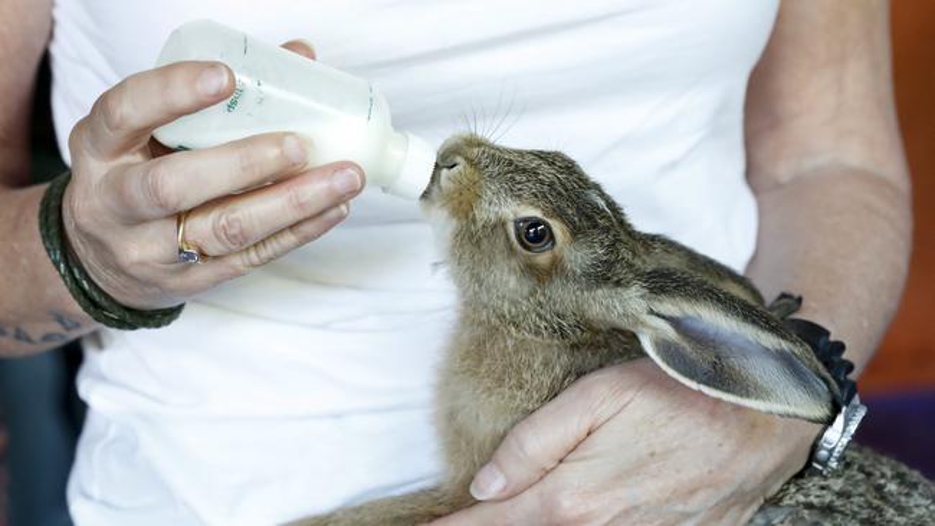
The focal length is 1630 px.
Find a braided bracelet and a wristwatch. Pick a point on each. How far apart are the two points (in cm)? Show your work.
Braided bracelet: pixel (81, 276), depth ≈ 66.8 cm
Wristwatch: pixel (842, 403), depth ≈ 65.6 cm
Difference in the image plane ≈ 31.3 cm
Depth difference = 66.8 − 65.6 = 1.2 cm
Distance = √(difference in the image plane² + depth difference²) = √(31.3² + 1.2²) = 31.3 cm
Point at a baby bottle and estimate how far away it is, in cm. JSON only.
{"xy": [295, 109], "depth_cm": 60.5}
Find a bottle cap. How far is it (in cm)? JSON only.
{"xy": [414, 168], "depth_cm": 64.0}
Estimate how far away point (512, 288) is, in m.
0.71
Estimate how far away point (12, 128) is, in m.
0.75
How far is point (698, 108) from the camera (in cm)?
79.7
